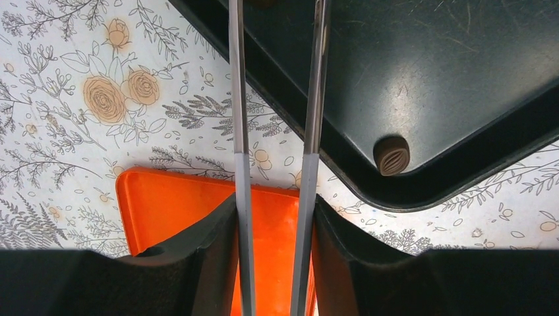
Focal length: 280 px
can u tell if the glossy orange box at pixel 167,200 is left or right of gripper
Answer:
left
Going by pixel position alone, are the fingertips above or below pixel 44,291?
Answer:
above
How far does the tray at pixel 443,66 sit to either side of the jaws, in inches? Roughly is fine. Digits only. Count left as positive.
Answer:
-4
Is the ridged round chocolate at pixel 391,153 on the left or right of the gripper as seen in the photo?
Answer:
right
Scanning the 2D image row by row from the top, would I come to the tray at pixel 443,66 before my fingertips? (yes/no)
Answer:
yes
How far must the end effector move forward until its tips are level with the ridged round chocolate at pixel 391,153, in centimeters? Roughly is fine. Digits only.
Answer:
4
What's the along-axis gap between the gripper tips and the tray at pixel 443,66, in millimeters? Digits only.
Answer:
65
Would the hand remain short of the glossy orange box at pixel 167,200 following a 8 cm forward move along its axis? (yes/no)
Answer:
no
